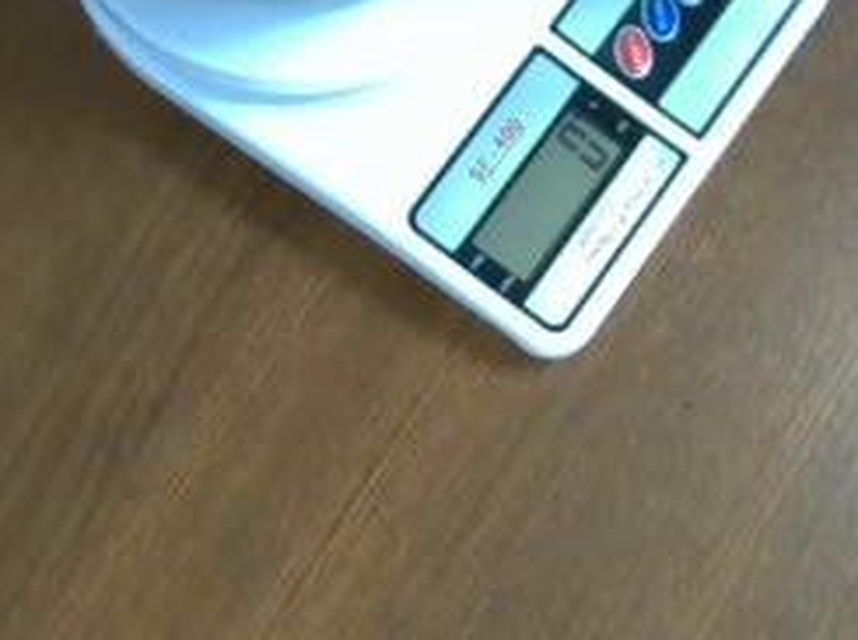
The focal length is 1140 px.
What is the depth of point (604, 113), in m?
0.333
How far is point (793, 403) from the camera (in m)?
0.335
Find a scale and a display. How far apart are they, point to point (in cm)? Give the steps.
Scale: at (499, 103), depth ≈ 32.9 cm
Display: at (530, 222), depth ≈ 32.7 cm
Gap in the image plane ≈ 3.6 cm
Depth gap = 32.9 − 32.7 = 0.2 cm
Distance = √(gap in the image plane² + depth gap²) = √(3.6² + 0.2²) = 3.6 cm
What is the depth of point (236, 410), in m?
0.336
